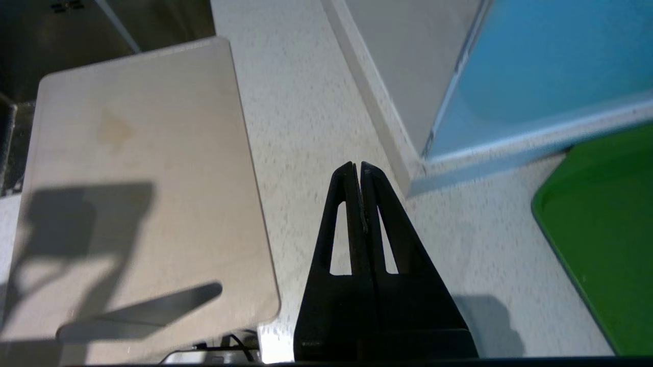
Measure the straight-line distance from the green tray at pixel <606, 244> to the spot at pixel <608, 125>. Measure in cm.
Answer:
11.9
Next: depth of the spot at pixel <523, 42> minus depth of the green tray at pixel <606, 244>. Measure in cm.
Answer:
-10.8
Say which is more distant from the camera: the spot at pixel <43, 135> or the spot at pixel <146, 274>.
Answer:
spot at pixel <43, 135>
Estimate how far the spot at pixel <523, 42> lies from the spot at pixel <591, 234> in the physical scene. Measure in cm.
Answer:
22.3
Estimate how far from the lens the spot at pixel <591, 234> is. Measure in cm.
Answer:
31.8
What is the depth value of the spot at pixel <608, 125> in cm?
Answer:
32.9
